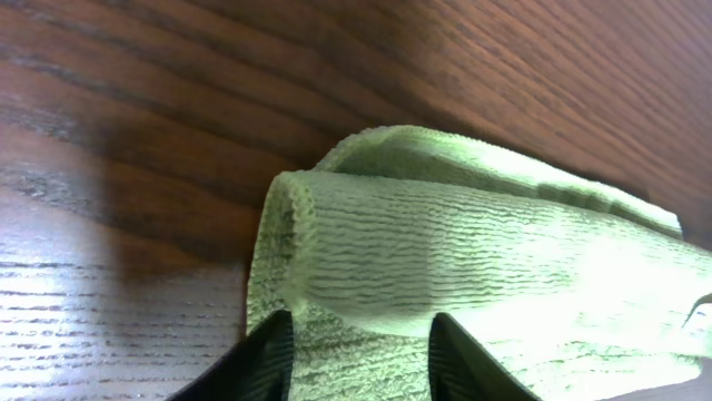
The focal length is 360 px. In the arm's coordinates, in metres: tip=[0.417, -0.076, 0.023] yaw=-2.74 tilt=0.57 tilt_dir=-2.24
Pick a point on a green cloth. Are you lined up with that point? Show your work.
Green cloth: at (431, 224)
Going straight down, the gripper lands at: (355, 329)
Error right in the image: about 0.026 m
Error up in the image: about 0.025 m
Image right, in the arm's axes = (cos(yaw), sin(yaw)) = (cos(-2.74), sin(-2.74)) = (-0.920, -0.391)
Image up, in the arm's axes = (-sin(yaw), cos(yaw)) = (0.391, -0.920)
Move = error right * image right + error up * image up = 0.026 * (-0.920, -0.391) + 0.025 * (0.391, -0.920) = (-0.014, -0.033) m
New position = tip + move = (0.417, -0.076) + (-0.014, -0.033) = (0.403, -0.109) m
Length of the move = sqrt((-0.014)^2 + (-0.033)^2) = 0.036 m
Lined up (within 0.02 m)? 0.036 >= 0.02, so no
